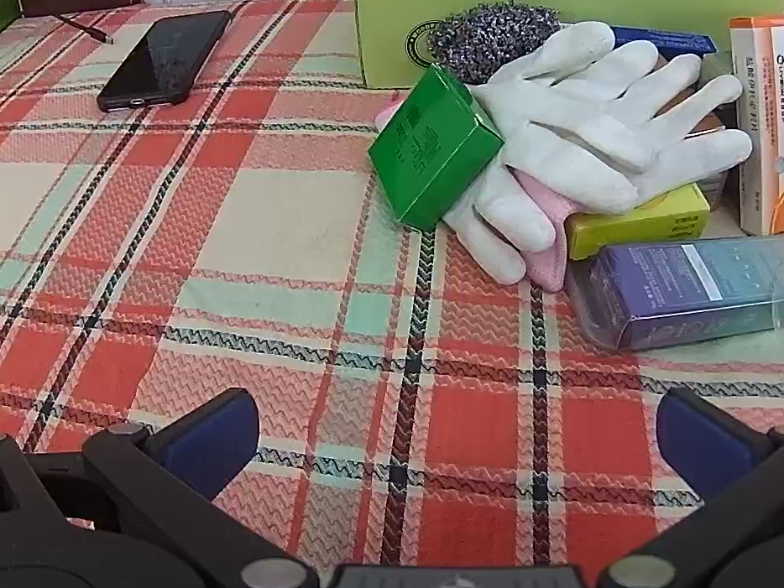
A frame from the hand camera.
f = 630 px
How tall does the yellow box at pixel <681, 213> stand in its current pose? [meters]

0.038

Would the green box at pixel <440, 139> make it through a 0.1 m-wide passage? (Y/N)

Y.

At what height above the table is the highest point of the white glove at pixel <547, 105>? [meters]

0.080

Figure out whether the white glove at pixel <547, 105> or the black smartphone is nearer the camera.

white glove

